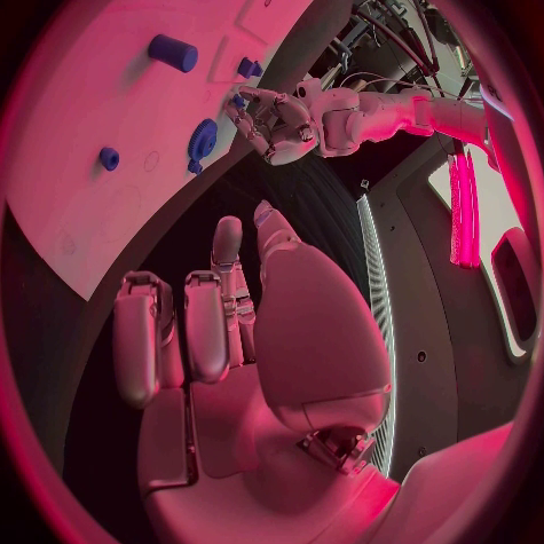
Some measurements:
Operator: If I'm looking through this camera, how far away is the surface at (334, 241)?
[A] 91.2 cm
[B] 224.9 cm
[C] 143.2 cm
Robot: C
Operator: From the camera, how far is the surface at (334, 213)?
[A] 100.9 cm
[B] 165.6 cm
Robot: B
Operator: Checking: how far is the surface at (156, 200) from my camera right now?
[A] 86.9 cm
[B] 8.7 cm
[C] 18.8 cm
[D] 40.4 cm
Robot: C
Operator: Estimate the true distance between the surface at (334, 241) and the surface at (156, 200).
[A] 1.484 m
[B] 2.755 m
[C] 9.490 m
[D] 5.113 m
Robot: A
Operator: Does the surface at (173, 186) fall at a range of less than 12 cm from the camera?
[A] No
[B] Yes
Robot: A
